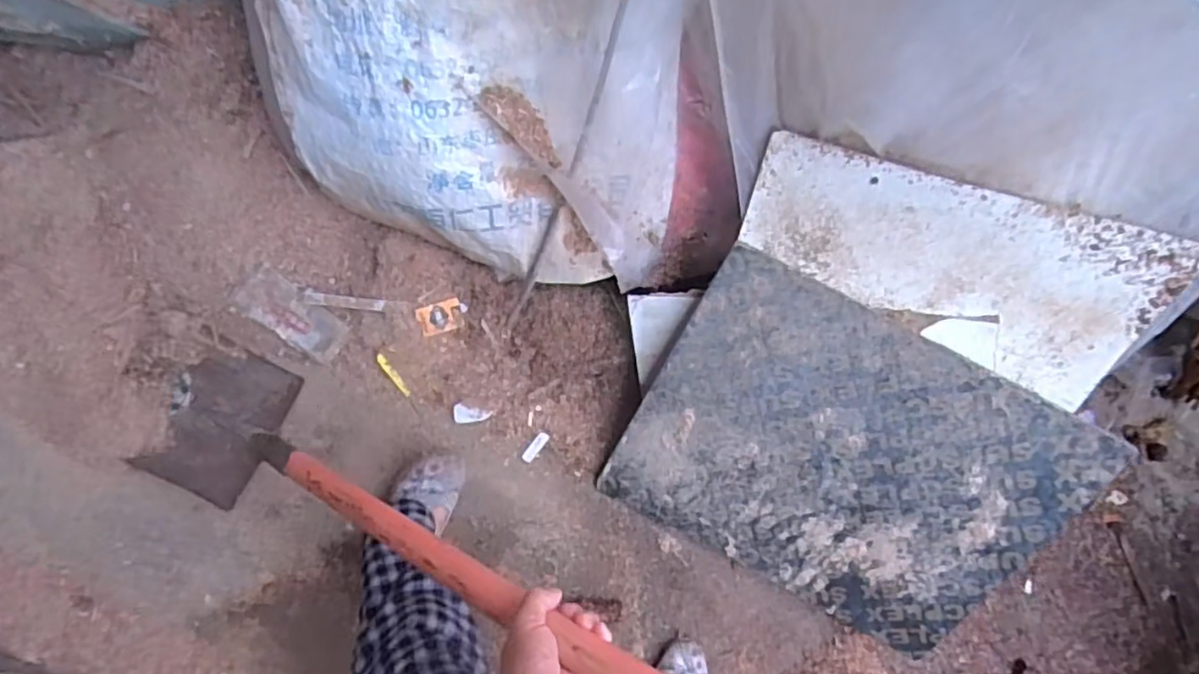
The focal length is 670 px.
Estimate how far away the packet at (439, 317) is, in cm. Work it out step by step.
Opposite edges: (416, 320), (464, 306)
Actual span ≈ 7.7 cm
Span in pixels = √((464 − 416)² + (320 − 306)²) = 50 px
Depth = focal length × actual span / span in pixels = 670 × 7.7 / 50 = 103.2 cm
